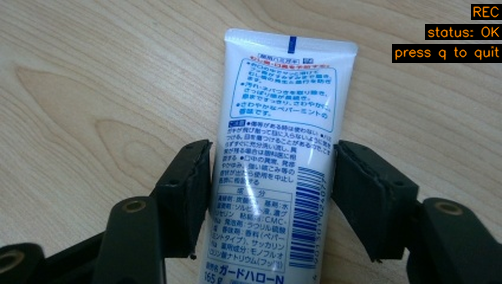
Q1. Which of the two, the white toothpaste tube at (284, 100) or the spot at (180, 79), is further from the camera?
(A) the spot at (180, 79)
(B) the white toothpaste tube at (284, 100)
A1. A

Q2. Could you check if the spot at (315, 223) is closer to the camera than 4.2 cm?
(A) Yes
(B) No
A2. B

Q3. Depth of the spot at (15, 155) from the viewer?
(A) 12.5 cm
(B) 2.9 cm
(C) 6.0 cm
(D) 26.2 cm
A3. A

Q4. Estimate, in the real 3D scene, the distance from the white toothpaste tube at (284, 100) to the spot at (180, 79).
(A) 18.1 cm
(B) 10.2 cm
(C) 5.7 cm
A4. C

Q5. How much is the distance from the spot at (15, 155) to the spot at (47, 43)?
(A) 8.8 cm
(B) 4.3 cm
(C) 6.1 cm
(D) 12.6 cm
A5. C

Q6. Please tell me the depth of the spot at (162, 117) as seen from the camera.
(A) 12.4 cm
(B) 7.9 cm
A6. A

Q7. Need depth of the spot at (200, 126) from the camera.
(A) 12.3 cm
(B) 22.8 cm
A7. A

